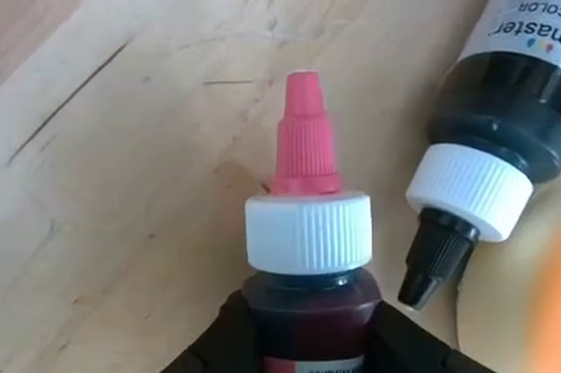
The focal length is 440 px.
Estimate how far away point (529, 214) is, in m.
0.123
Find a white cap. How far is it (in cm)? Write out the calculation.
Pixel: (467, 183)
Opposite edges: (419, 167), (521, 212)
Apparent size = √((521 − 419)² + (212 − 167)²) = 111 px
Real size ≈ 2.6 cm
Depth = focal length × real size / apparent size = 440 × 2.6 / 111 = 10.3 cm
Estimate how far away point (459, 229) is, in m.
0.105
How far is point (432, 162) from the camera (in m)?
0.108
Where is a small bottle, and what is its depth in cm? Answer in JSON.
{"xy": [527, 80], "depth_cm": 9.8}
